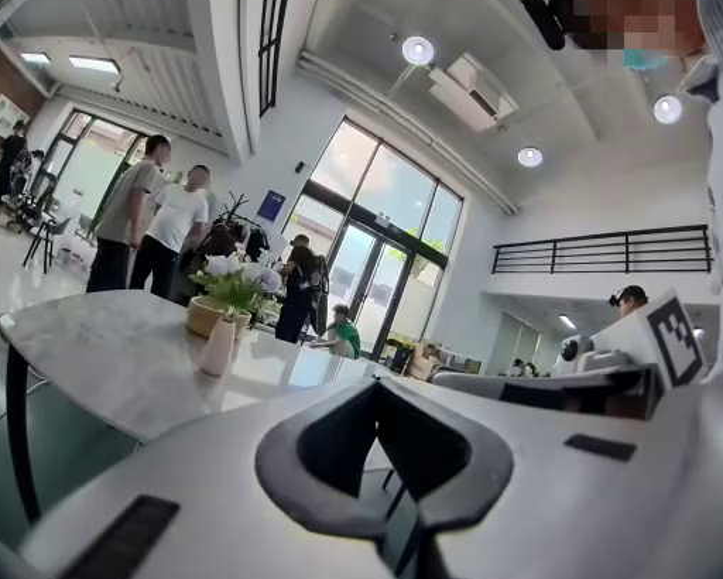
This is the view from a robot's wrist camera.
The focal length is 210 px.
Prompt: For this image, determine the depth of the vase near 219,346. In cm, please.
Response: 42.0 cm

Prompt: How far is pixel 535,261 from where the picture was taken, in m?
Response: 3.989 m

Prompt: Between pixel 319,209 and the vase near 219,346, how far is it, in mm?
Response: 3739 mm

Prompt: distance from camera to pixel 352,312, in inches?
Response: 164.0 in

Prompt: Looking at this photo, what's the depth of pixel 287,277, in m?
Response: 2.171 m

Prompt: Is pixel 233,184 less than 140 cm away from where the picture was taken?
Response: No

